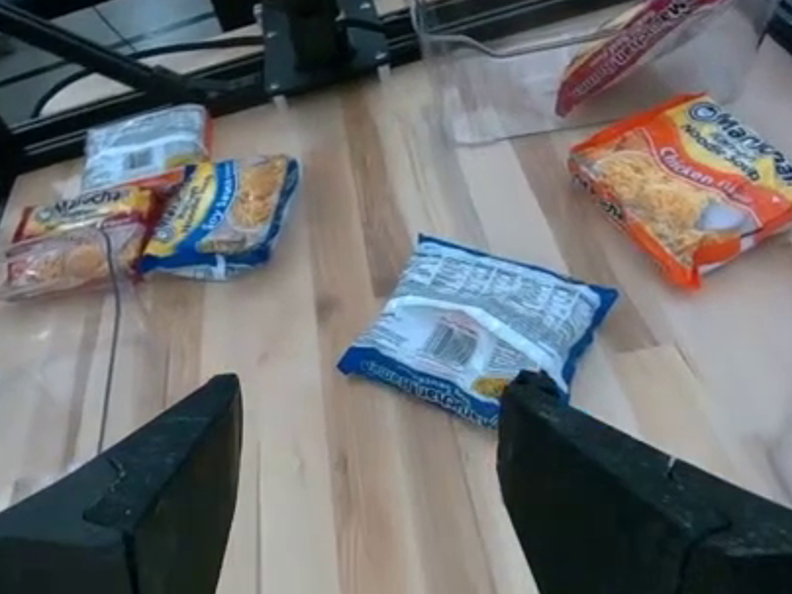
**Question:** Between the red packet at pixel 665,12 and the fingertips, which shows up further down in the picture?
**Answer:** In the picture, the fingertips appear further down.

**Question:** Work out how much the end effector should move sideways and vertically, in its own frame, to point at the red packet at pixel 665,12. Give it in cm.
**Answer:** To line the gripper up with the red packet at pixel 665,12 in its own frame, it should move 23.0 cm right and 8.7 cm up.

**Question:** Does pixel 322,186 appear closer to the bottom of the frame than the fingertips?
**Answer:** No.

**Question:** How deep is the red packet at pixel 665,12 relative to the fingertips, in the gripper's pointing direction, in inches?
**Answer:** Something like 14.8 in.

